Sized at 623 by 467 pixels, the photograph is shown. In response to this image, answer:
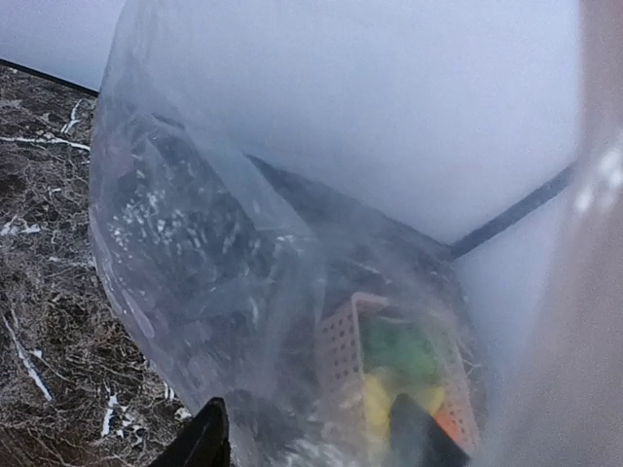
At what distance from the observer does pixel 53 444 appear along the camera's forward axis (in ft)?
0.593

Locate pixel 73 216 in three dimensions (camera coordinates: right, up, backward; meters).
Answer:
(-0.241, 0.019, -0.294)

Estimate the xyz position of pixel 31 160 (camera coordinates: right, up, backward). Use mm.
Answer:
(-308, 85, -285)

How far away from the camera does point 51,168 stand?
11.73 inches

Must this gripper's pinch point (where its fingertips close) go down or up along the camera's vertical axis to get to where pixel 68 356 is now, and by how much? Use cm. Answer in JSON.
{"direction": "down", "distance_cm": 5.3}

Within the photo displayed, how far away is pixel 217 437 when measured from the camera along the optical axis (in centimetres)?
7.9

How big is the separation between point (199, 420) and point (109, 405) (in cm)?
23.2

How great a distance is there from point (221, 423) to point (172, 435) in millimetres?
227

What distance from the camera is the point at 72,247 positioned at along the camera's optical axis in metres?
0.279

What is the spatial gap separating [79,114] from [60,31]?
135mm

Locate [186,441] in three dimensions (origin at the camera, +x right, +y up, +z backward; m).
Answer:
(-0.028, -0.050, -0.066)

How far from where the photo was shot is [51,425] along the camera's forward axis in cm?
18.8

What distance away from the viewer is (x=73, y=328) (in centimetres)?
24.4

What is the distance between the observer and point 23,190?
26.7 centimetres

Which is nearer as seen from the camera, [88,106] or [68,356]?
[68,356]

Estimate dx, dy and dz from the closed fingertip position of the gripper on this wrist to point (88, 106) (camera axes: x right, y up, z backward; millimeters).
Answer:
(-295, 228, -274)

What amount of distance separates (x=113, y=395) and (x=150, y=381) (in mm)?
38

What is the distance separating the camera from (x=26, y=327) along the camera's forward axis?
21.6cm

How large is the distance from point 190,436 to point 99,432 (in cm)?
23.6

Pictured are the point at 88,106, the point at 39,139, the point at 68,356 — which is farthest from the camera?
the point at 88,106

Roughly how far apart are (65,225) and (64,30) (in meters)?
0.287

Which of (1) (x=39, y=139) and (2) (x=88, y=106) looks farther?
(2) (x=88, y=106)

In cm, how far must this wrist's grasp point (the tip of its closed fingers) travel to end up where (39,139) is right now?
41.6

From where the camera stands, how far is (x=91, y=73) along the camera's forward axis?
1.248 ft

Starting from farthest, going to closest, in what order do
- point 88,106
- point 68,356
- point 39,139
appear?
point 88,106 > point 39,139 > point 68,356
